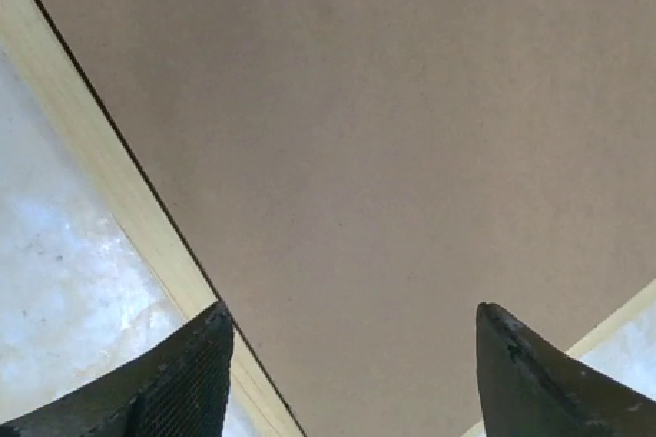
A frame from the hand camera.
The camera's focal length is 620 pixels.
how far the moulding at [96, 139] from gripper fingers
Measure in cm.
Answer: Distance is 12.3 centimeters.
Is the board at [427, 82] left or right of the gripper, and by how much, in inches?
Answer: 1.2 inches right, approximately.
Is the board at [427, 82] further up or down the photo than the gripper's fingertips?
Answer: In the photo, the board at [427, 82] appears further up.
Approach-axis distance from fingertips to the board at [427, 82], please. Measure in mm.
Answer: 139 millimeters along the approach axis.
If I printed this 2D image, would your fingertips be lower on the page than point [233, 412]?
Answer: No.
